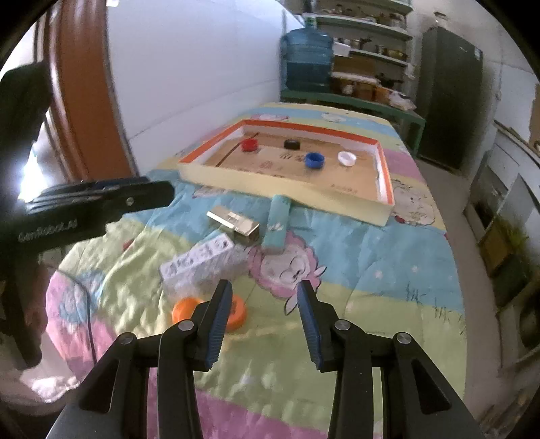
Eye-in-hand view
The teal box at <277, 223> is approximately 23 mm in width.
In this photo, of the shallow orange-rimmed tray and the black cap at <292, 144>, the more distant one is the black cap.
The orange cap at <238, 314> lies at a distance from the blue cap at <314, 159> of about 263 mm.
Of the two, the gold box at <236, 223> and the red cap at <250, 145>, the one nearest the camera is the gold box.
